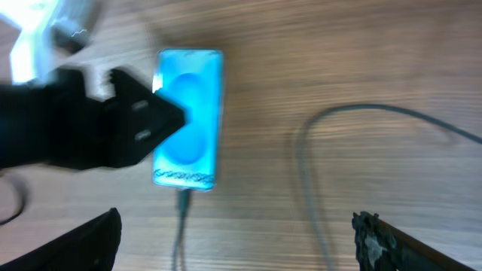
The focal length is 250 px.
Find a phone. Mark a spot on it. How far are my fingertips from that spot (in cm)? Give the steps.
Where the fingertips would meet: pixel (238, 224), depth ≈ 9.5 cm
Phone: pixel (188, 76), depth ≈ 25.3 cm
Forward = object depth - fingertip depth = 25.3 - 9.5 = 15.8 cm
Right of the fingertips ≈ -5.2 cm
Down from the fingertips ≈ -9.5 cm
Total distance = √(forward² + right² + down²) = √(15.8² + (-5.2)² + (-9.5)²) = 19.2 cm
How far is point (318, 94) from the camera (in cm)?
23.8
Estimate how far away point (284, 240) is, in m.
0.252
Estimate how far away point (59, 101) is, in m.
0.149
